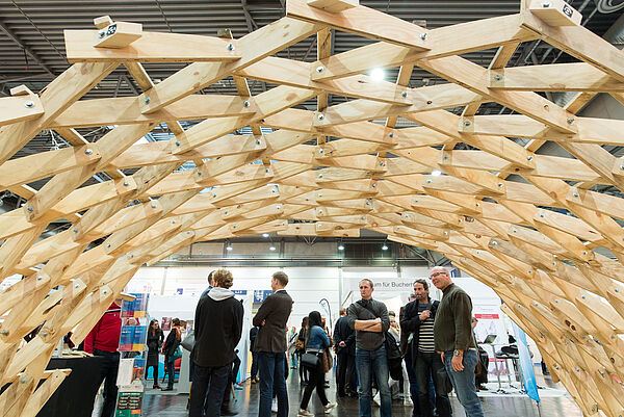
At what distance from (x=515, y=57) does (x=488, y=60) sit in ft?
1.91

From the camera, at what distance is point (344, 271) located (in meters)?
21.4

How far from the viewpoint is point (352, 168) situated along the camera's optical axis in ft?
14.8

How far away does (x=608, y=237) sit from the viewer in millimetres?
3938

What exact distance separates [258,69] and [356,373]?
6.83 metres

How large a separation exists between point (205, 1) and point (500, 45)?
14.1ft

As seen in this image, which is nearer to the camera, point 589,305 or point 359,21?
point 359,21

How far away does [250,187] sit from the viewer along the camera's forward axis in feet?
16.0

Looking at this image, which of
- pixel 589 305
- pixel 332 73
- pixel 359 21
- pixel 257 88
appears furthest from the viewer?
pixel 257 88

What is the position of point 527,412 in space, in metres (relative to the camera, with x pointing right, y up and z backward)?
(3.53, -3.34, -6.77)

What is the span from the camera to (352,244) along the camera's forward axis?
73.0 feet

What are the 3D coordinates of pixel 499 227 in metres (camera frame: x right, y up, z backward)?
(2.45, -0.24, -5.39)

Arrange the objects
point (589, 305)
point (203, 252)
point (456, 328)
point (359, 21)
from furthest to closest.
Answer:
point (203, 252) → point (589, 305) → point (456, 328) → point (359, 21)

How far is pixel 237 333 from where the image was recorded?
175 inches

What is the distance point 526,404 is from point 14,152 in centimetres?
865

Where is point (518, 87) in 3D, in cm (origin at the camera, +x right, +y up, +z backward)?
(132, 77, -265)

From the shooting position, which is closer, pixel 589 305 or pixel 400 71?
pixel 400 71

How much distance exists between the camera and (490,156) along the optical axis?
4.16m

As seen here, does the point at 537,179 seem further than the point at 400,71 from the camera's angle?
Yes

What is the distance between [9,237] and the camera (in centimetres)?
336

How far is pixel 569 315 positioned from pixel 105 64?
6.33m

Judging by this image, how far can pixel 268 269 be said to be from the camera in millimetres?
21609

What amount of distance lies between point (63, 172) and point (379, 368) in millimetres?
3954
